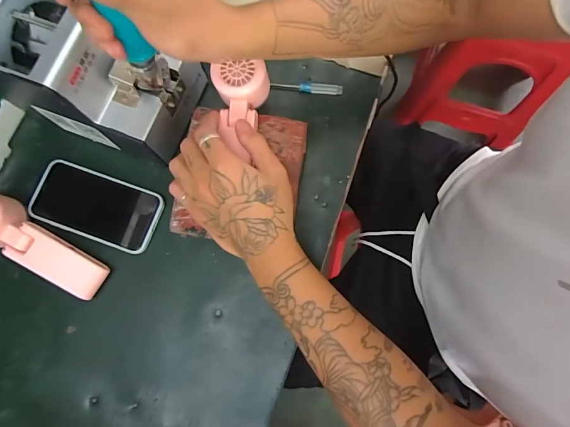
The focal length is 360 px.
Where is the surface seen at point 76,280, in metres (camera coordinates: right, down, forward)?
(-0.226, 0.073, 0.397)

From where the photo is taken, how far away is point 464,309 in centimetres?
37.0

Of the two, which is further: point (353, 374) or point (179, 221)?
point (179, 221)

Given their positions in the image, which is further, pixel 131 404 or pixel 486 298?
pixel 131 404

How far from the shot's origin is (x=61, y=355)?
403 millimetres

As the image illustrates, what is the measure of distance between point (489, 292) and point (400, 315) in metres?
0.209

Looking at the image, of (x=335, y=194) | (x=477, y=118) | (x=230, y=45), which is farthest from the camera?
(x=477, y=118)

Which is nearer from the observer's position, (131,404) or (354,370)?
(354,370)

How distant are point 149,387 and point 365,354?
239 mm

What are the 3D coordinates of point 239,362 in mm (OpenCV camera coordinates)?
(-51, 166, 403)

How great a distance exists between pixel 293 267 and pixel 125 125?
0.222m

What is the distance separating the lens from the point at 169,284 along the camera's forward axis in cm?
41.6

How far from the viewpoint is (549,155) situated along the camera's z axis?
284 mm

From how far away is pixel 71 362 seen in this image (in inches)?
15.80

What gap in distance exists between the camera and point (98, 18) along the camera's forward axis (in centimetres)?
25.8

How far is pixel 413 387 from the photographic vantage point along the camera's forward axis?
31.5 centimetres

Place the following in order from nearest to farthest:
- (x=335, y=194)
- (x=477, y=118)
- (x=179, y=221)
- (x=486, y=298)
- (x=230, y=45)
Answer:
(x=230, y=45) → (x=486, y=298) → (x=179, y=221) → (x=335, y=194) → (x=477, y=118)

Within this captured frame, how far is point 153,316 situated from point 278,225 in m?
0.191

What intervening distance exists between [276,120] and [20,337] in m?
0.372

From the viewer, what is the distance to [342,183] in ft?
1.421

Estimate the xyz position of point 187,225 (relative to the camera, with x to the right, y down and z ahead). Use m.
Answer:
(-0.103, 0.012, 0.387)

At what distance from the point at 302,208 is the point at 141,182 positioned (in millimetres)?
194

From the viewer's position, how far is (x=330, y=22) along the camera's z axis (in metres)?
0.321
